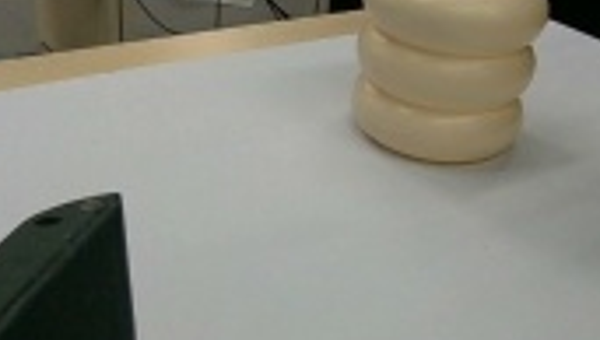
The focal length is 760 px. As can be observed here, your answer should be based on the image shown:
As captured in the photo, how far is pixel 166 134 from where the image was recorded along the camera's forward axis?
0.441 m

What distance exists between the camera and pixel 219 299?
319 mm

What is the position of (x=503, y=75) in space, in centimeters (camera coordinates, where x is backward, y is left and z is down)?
(-40.6, -11.1, -5.1)

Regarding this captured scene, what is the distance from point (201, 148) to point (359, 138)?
94 millimetres

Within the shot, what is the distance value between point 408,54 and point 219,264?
156 mm

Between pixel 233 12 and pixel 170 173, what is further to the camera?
pixel 233 12

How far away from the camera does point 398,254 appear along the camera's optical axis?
356 mm

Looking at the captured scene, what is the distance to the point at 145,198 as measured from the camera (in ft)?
1.259

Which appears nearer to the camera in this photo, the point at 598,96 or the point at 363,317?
the point at 363,317

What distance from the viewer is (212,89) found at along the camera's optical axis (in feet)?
1.653

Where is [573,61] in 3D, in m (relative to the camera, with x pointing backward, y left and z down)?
(-0.614, -0.226, -0.090)

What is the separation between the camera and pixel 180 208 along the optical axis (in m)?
0.377

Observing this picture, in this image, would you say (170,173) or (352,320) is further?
(170,173)

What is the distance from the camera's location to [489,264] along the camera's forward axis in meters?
0.354

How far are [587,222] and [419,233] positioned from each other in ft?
0.314

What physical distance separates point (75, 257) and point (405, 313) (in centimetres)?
24.9

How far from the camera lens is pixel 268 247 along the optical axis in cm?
35.3

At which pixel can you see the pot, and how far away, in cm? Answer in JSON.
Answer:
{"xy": [450, 57], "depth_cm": 39.9}
